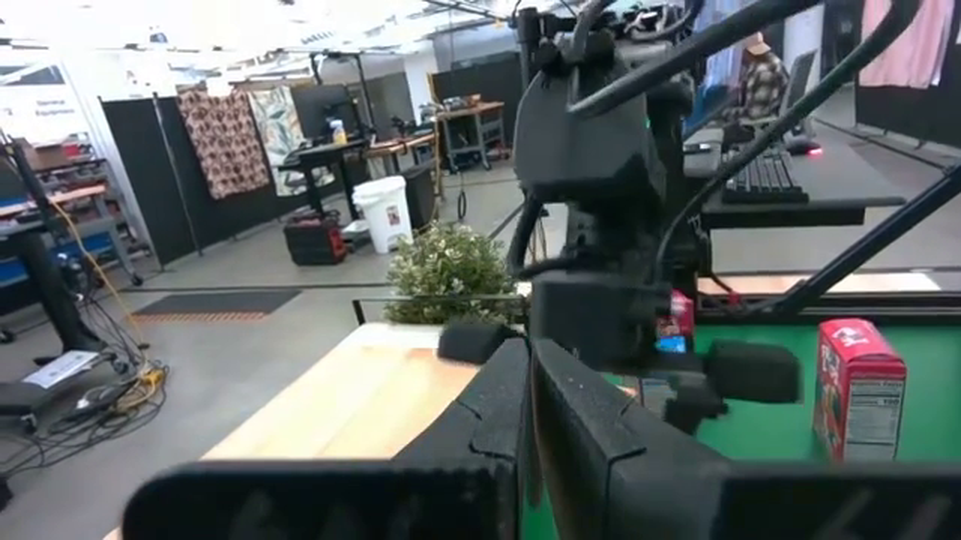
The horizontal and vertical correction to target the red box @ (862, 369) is twenty-nine centimetres right and fifteen centimetres down.
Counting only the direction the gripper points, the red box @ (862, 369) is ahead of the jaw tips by twenty-four centimetres.
